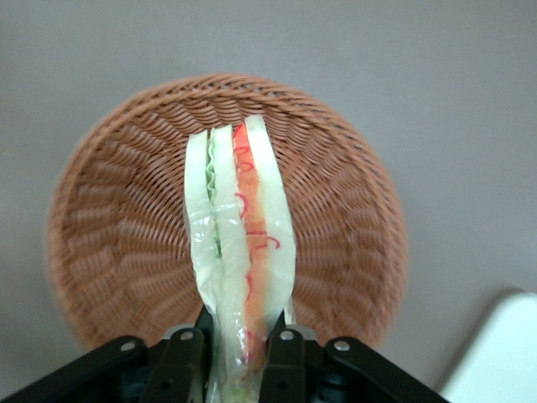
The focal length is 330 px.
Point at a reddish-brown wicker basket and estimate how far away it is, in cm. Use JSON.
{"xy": [122, 274], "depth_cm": 31.0}
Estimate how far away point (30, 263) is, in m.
0.32
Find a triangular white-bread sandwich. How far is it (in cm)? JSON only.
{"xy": [243, 249], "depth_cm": 14.1}
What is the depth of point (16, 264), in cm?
32.2
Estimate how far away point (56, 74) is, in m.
0.29
